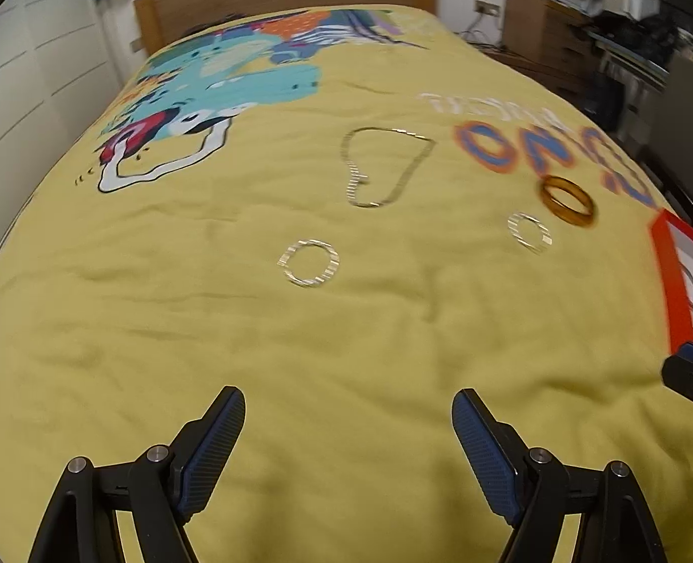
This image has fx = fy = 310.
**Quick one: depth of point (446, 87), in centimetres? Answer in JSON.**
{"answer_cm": 45.8}

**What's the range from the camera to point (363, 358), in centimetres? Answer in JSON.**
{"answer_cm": 18.1}

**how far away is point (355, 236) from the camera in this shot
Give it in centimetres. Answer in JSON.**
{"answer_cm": 23.6}

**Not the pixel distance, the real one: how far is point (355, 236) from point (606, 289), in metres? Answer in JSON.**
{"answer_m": 0.227}

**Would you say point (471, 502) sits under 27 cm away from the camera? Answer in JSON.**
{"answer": true}

